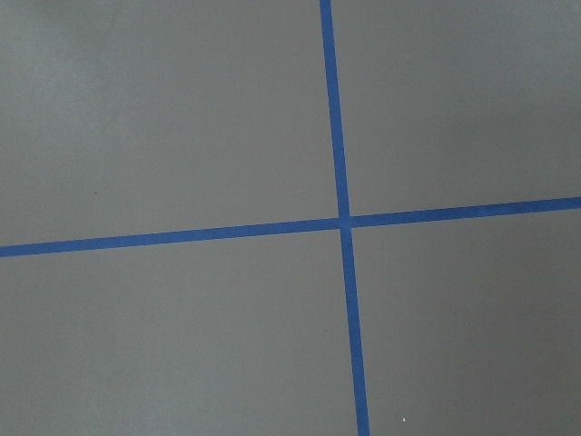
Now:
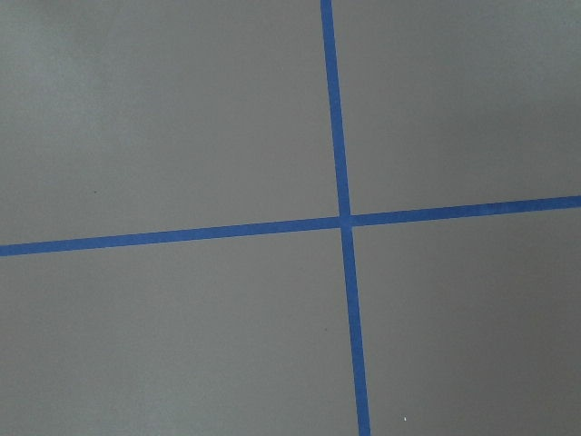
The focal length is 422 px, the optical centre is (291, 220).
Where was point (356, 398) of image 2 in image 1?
[355, 399]
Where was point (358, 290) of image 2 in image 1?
[357, 291]
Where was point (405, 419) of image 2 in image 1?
[404, 419]
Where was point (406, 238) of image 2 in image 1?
[405, 239]
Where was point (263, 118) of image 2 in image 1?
[263, 119]
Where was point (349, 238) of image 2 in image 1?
[348, 239]
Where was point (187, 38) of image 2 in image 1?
[187, 40]
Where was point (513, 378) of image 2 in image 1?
[512, 379]
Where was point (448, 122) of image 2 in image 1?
[448, 123]
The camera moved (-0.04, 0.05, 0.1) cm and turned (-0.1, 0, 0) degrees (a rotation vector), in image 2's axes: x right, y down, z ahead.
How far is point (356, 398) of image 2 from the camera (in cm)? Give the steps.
Match in image 1: (355, 399)
Lens distortion: small
With the camera's turn undone = (355, 399) rotated by (0.1, 0, 0) degrees = (355, 398)
Disparity in x = 355 - 356 = -1 px, too small to triangulate
Estimated depth: about 36.6 cm
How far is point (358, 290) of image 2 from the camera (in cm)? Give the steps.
Match in image 1: (357, 291)
Lens distortion: small
With the camera's turn undone = (357, 291) rotated by (0.1, 0, 0) degrees = (357, 290)
Disparity in x = 357 - 358 = -1 px, too small to triangulate
Estimated depth: about 36.9 cm
